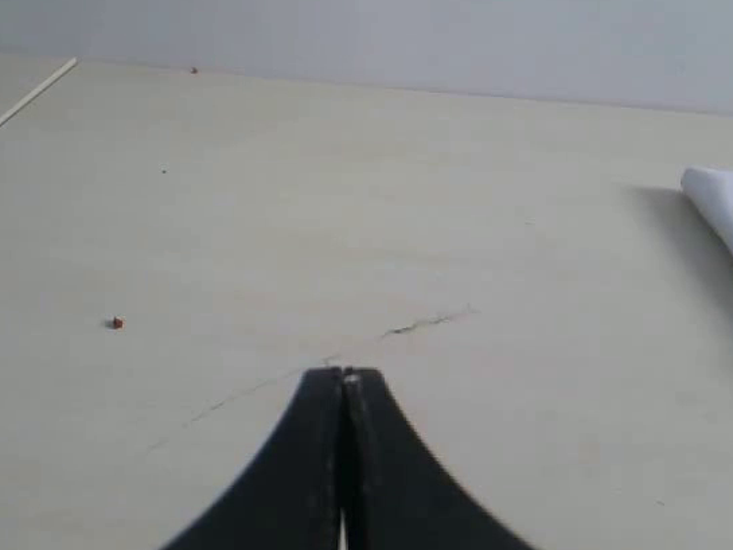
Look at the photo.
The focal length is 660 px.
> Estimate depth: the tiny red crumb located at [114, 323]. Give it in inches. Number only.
15.0
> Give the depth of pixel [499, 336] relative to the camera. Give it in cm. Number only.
39.0
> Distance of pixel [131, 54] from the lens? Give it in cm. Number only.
68.0
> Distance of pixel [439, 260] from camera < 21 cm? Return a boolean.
false
